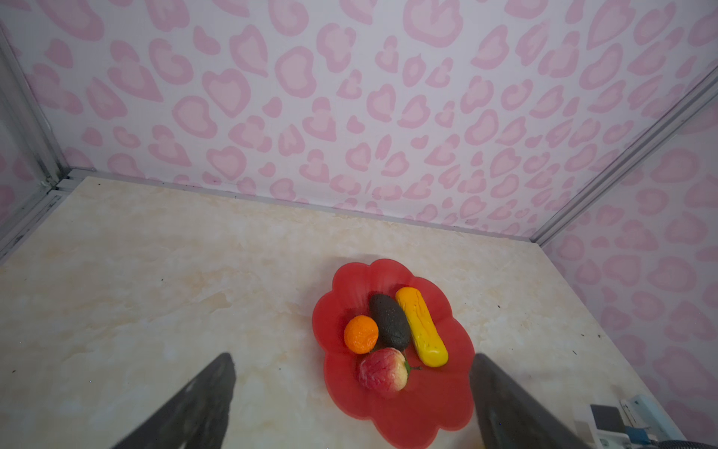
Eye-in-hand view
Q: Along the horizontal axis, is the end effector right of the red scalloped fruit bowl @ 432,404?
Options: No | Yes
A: No
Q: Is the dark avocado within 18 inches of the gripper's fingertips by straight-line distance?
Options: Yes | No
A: Yes
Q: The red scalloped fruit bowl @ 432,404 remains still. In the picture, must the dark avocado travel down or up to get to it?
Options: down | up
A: down
